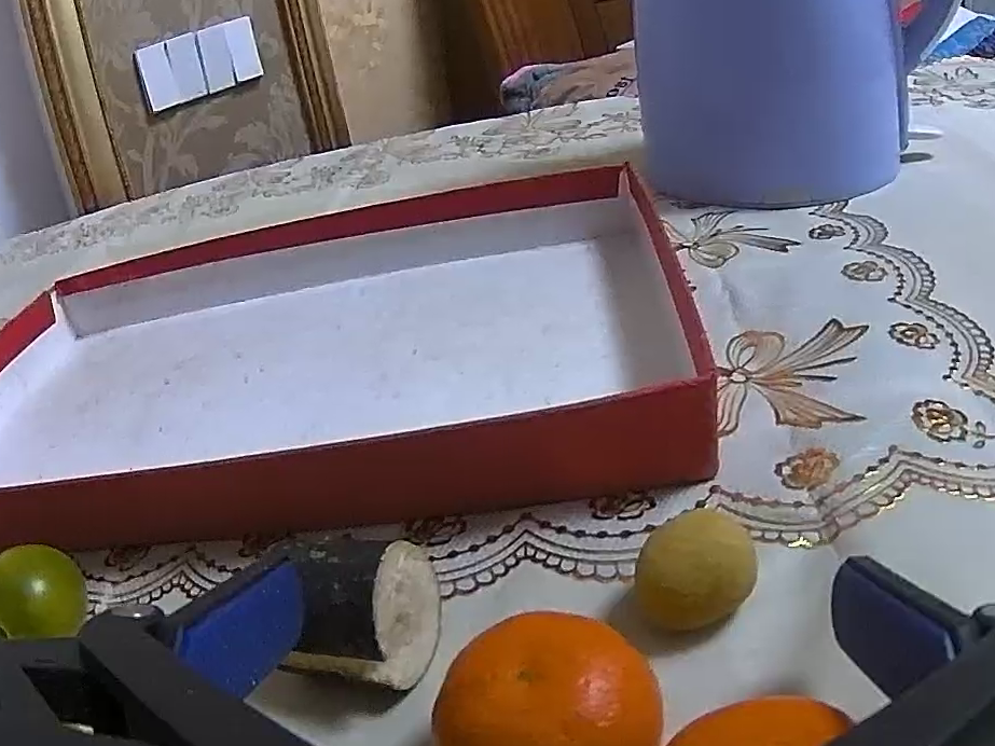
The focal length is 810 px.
(1) When passing the yellow-brown round fruit at (694, 568) over to the green fruit at (31, 589), does the object travel rightward in the photo?
Solution: no
(2) Taking error as where the robot ended minus where it should be, in image x increasing rightward: if it should be at the yellow-brown round fruit at (694, 568) but ended at the green fruit at (31, 589), is the error positive or negative?
Solution: negative
